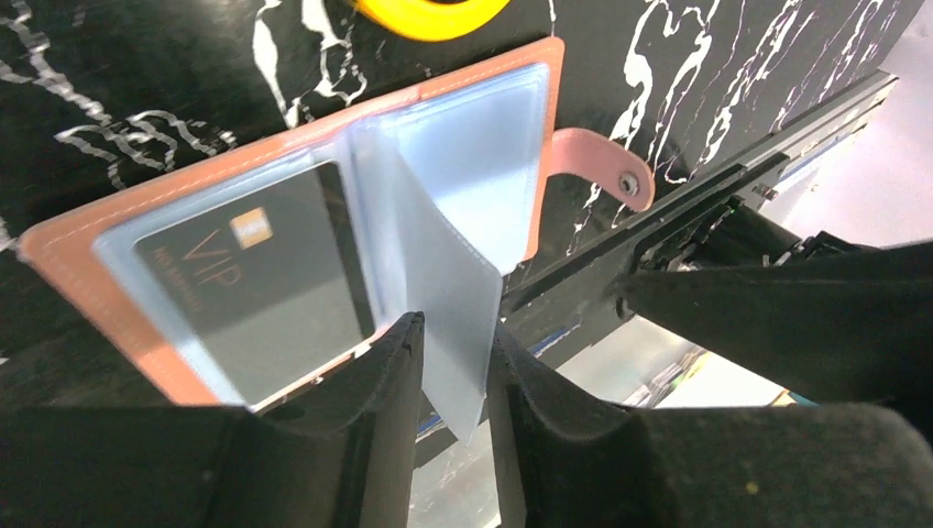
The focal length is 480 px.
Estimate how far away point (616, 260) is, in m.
0.33
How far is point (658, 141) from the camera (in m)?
0.26
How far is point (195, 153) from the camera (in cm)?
11.3
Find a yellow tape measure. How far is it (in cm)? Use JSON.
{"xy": [426, 21], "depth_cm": 10.5}
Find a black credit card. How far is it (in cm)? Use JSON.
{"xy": [254, 264], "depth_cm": 13.5}
